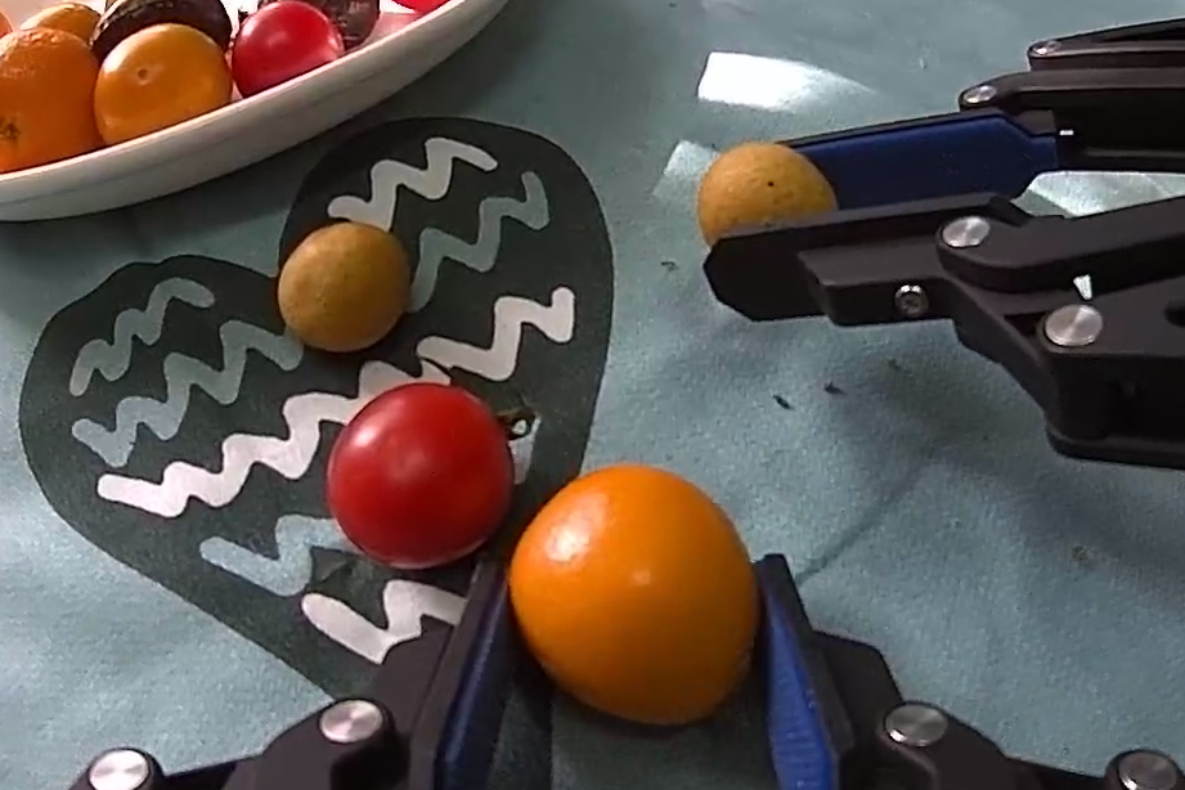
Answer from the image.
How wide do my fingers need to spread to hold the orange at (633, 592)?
Width-wise, the orange at (633, 592) comes in at 3.8 cm.

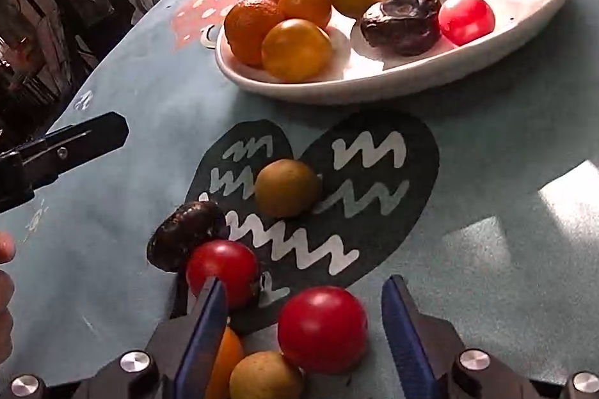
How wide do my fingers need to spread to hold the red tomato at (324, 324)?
Width-wise, the red tomato at (324, 324) comes in at 2.9 cm.

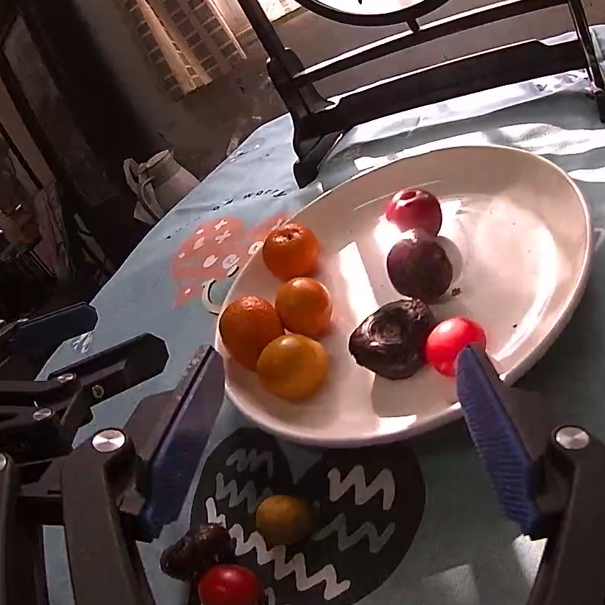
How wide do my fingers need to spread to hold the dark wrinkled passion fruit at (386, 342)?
Width-wise, the dark wrinkled passion fruit at (386, 342) comes in at 4.6 cm.

